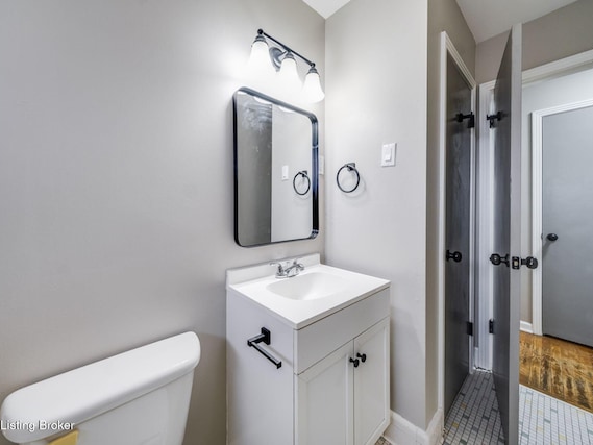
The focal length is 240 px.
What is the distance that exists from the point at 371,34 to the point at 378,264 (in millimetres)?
1212

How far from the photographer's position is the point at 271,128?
1253mm

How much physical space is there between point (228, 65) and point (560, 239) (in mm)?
2898

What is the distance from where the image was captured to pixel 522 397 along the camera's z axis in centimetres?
157

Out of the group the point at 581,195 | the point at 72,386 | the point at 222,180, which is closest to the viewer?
the point at 72,386

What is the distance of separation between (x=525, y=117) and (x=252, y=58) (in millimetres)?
2616

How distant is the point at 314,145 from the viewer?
4.82ft

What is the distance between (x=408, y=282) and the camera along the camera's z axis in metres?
1.20

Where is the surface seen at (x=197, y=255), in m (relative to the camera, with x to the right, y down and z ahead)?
(-0.41, 0.14, 1.00)

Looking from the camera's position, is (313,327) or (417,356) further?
(417,356)

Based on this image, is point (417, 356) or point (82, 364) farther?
point (417, 356)

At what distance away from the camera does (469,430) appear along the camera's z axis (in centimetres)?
134

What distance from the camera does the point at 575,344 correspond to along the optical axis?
2.12 m

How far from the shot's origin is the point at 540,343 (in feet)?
7.12

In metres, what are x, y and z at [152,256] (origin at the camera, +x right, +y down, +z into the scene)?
(-0.53, 0.13, 0.88)

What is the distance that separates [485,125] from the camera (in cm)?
176

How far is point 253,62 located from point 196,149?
50cm

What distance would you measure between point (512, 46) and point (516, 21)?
2.75 feet

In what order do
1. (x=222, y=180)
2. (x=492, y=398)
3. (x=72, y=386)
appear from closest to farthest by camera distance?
(x=72, y=386) < (x=222, y=180) < (x=492, y=398)

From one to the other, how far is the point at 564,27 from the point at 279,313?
7.56ft

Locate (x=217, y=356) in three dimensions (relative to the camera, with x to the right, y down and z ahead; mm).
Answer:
(-347, 588, 1064)

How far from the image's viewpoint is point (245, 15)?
1136 mm

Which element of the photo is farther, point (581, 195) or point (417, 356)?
point (581, 195)
